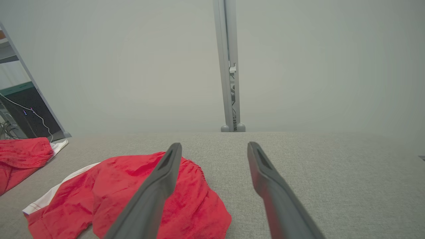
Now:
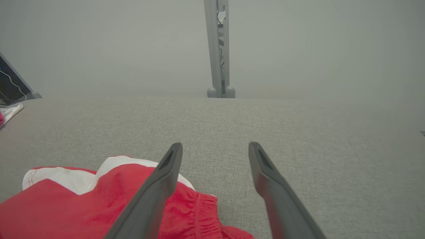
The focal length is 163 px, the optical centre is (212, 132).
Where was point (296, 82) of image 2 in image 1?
[299, 117]
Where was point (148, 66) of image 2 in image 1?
[170, 109]
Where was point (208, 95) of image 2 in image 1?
[222, 131]
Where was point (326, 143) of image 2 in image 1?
[330, 162]
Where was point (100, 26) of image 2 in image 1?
[134, 79]
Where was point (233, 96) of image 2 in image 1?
[245, 131]
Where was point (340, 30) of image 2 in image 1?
[329, 75]
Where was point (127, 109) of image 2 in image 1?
[162, 142]
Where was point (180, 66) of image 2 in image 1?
[197, 108]
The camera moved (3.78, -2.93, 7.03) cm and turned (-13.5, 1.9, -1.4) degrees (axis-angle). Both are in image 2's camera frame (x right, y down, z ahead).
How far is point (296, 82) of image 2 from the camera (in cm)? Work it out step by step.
Same point in image 1: (299, 117)
Lens distortion: small
Without the rotation = (299, 117) rotated by (13.5, -1.9, 1.4) degrees = (297, 79)
Parallax in y = 79 - 82 = -3 px, too small to triangulate
Depth by eye ≈ 58.6 cm
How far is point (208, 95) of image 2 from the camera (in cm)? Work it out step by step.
Same point in image 1: (222, 131)
Lens distortion: small
Without the rotation = (222, 131) rotated by (13.5, -1.9, 1.4) degrees = (217, 92)
Parallax in x = 217 - 208 = 9 px, too small to triangulate
Depth by eye ≈ 66.8 cm
